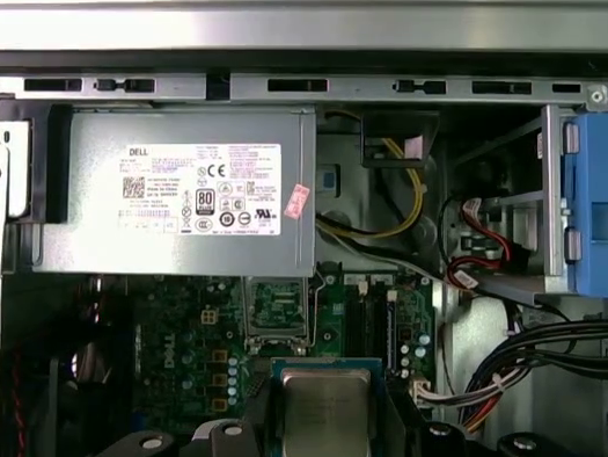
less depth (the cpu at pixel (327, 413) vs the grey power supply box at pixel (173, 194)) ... the cpu
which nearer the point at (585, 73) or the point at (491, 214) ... the point at (585, 73)
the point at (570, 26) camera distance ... 20 cm
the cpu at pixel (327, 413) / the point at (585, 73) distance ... 18 cm
